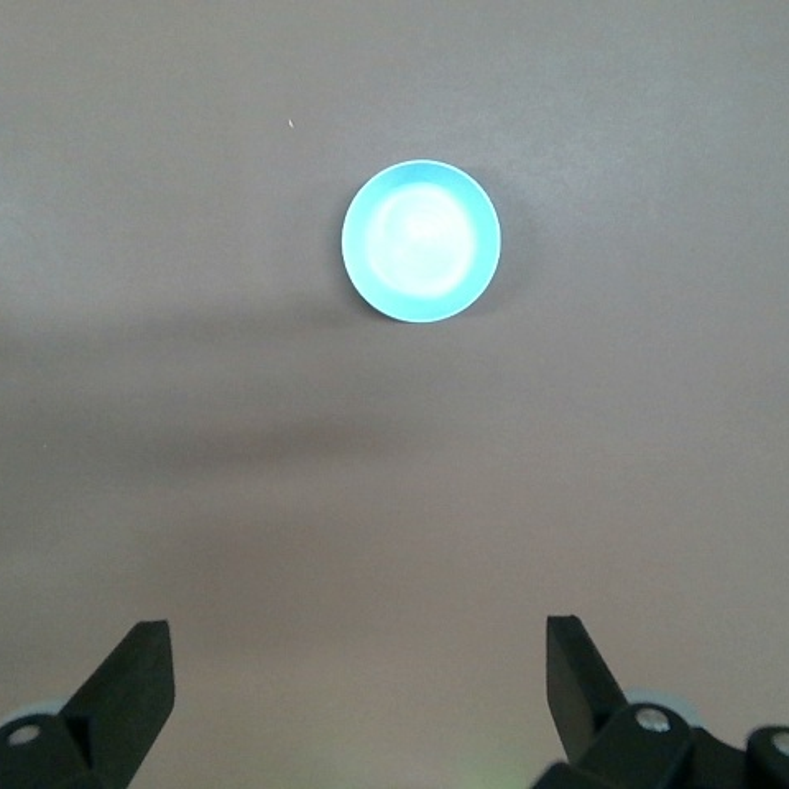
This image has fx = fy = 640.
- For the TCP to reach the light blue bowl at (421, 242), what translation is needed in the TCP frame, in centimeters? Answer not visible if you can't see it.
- About 3.0 centimetres right, 14.3 centimetres up and 36.9 centimetres forward.
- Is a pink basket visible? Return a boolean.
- false
